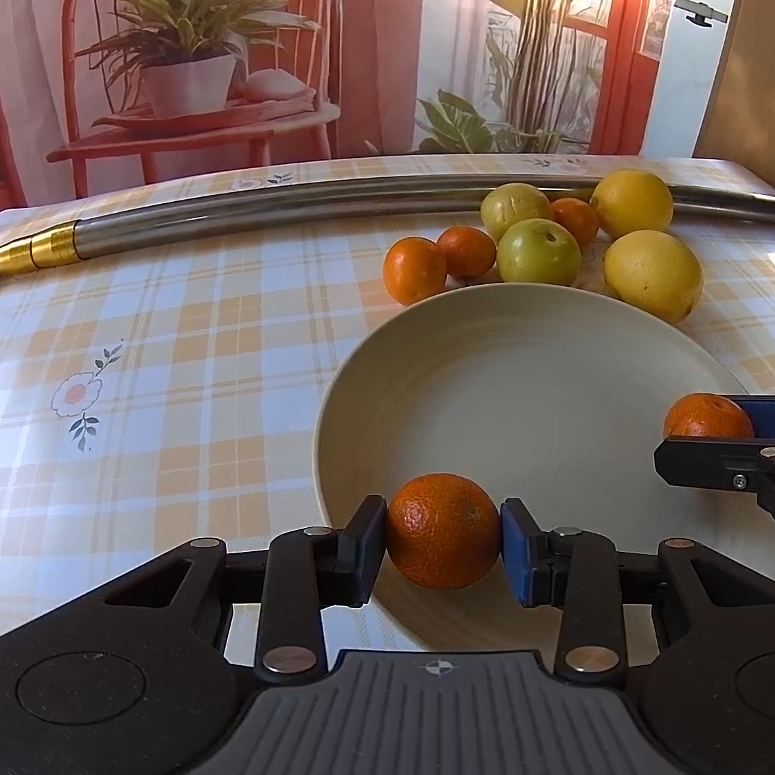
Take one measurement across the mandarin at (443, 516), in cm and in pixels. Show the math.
Physical size ≈ 3.3 cm
Opposite edges: (443, 473), (443, 590)
Size in pixels = 590 - 473 = 117 px
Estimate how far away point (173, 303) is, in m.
0.27
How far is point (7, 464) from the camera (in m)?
0.18
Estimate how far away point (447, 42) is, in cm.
60.9
